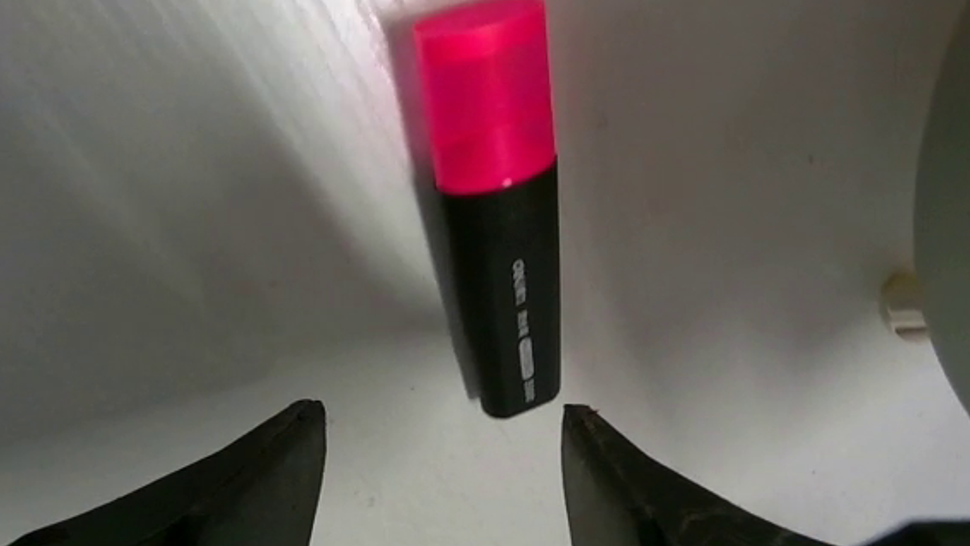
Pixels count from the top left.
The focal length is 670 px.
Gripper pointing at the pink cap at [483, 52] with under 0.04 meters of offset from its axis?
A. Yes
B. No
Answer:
B.
